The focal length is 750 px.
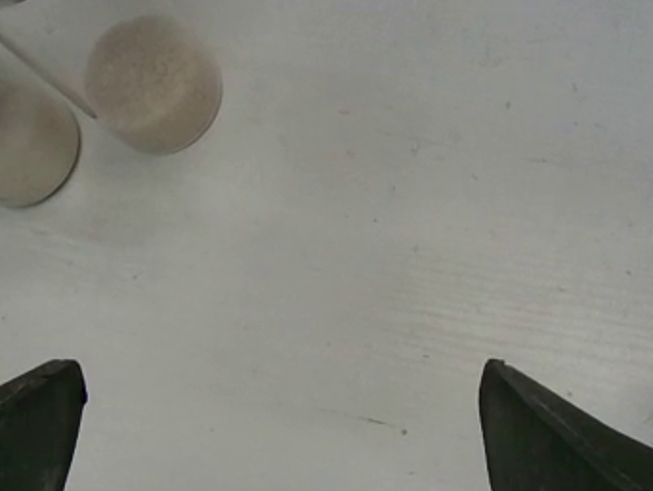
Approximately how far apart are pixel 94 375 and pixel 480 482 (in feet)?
0.627

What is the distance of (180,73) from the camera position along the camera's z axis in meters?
0.345

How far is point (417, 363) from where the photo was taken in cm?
33.4

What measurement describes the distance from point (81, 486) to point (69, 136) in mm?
177

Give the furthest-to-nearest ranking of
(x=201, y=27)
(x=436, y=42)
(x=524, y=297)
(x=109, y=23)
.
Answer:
(x=201, y=27), (x=436, y=42), (x=524, y=297), (x=109, y=23)

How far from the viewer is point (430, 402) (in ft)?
1.078

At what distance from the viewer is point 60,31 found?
0.904 ft

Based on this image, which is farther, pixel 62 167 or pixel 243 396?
pixel 62 167

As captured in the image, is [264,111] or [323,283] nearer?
[323,283]

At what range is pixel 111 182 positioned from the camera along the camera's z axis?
0.390m

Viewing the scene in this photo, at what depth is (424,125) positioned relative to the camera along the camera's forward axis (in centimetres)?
36.3

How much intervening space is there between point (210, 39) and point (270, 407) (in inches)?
7.68

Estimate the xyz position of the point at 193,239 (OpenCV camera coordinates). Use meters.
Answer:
(-0.066, -0.003, 0.372)

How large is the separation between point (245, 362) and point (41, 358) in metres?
0.109

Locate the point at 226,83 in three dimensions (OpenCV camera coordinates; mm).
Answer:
(-52, -83, 391)

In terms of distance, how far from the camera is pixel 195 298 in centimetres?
36.4

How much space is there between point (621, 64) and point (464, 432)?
18.3 cm

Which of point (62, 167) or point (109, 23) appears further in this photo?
point (62, 167)

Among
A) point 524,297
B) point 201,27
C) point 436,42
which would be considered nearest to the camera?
point 524,297

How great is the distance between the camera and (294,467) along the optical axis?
1.093 ft

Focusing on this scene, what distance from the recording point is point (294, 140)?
0.375 meters

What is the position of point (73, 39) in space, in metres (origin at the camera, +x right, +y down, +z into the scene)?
(-0.095, -0.077, 0.282)

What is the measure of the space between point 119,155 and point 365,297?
0.152 meters
